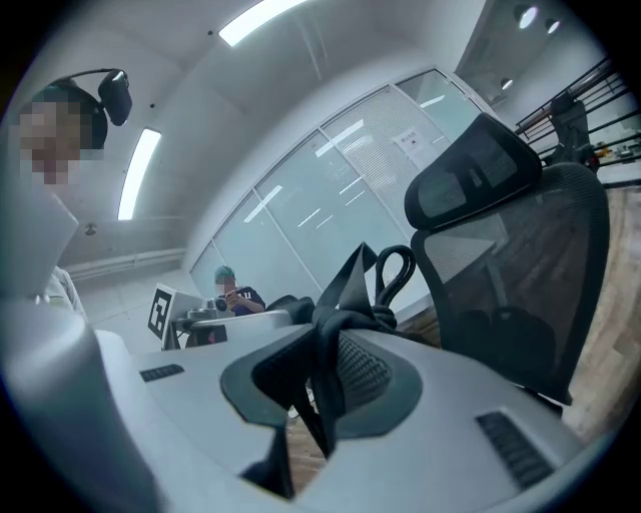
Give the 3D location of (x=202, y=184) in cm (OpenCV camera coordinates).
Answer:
(-188.8, -105.4, 184.8)

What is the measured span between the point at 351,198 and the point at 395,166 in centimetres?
57.0

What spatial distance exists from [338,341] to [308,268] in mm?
1628

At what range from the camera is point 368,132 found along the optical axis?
1.345 metres

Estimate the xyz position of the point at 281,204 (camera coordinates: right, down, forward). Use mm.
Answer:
(-504, -564, 1694)

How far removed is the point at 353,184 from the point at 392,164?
45.8 centimetres

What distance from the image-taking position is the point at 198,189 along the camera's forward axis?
1.875 metres

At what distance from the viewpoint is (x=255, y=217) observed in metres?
1.806

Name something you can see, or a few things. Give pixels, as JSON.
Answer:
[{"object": "chair", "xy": [520, 250]}, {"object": "bunched strap", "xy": [345, 300]}]

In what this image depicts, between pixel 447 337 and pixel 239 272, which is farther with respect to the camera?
pixel 239 272

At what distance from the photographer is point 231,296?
110.6cm

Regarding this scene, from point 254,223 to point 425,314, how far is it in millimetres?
2236

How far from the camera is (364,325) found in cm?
10.2

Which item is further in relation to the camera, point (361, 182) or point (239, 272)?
point (239, 272)

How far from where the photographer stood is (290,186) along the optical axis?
1.639 metres

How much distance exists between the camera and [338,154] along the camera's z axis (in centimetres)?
146.5

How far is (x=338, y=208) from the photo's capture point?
154.5cm
